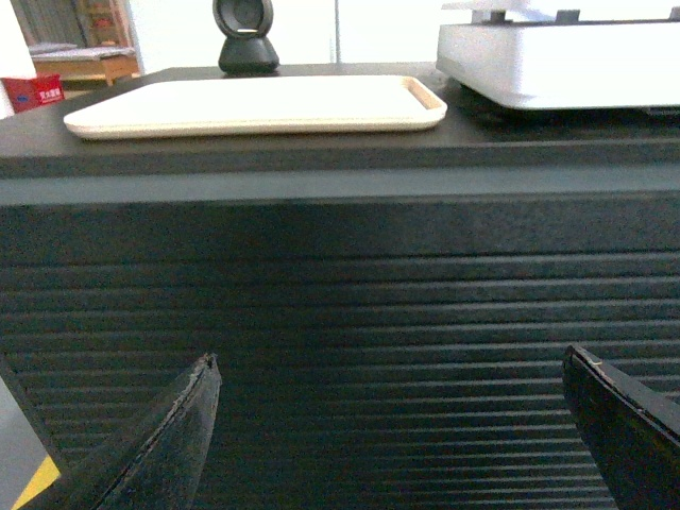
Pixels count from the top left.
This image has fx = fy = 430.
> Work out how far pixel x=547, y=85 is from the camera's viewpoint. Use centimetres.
30.4
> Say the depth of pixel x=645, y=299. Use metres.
0.347
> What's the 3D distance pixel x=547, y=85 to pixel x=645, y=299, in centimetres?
19.1
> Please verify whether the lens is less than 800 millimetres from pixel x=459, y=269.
Yes.
